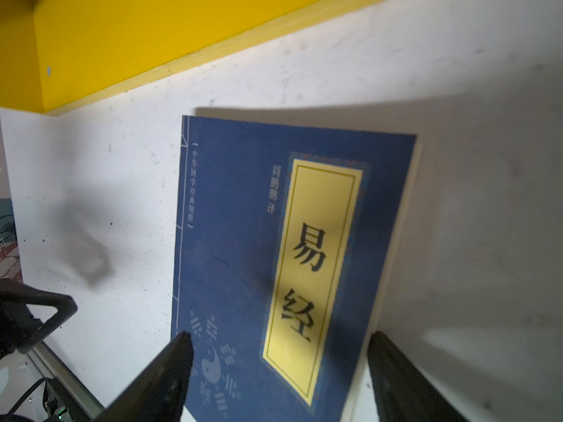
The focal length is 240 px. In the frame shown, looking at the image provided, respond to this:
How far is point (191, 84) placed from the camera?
14.3cm

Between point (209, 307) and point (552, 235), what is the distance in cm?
15.3

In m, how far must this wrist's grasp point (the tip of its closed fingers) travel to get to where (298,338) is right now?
0.02

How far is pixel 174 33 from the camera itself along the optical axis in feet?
0.42

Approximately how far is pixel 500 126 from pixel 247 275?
0.11m

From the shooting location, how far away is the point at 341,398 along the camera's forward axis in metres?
0.10

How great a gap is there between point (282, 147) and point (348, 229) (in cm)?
4.3

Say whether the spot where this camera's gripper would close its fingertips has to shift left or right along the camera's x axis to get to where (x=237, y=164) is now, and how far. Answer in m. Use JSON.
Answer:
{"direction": "left", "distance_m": 0.021}

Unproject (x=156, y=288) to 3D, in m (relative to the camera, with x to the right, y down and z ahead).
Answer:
(-0.102, 0.059, 0.194)

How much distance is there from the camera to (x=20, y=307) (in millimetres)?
216

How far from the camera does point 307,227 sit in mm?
101

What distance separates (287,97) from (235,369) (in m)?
0.14

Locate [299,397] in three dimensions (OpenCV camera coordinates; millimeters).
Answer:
(8, 81, 112)

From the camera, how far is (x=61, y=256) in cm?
32.3

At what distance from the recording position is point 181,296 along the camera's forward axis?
0.534ft

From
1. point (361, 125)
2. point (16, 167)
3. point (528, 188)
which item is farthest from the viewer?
point (16, 167)

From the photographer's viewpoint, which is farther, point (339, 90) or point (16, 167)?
point (16, 167)

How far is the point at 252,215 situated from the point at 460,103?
0.298ft

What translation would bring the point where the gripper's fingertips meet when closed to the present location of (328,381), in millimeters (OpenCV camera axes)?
(22, 19, 8)

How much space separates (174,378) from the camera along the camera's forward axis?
0.08 m

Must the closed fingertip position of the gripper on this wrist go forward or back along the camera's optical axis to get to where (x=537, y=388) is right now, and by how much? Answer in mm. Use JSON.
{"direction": "back", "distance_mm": 18}

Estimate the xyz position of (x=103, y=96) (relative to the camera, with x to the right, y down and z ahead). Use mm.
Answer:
(-150, -90, 198)

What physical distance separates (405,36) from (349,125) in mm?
33

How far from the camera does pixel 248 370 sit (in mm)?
132

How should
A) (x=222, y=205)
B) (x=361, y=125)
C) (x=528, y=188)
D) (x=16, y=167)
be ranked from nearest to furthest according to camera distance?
(x=528, y=188) → (x=361, y=125) → (x=222, y=205) → (x=16, y=167)

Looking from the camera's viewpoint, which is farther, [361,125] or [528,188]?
[361,125]
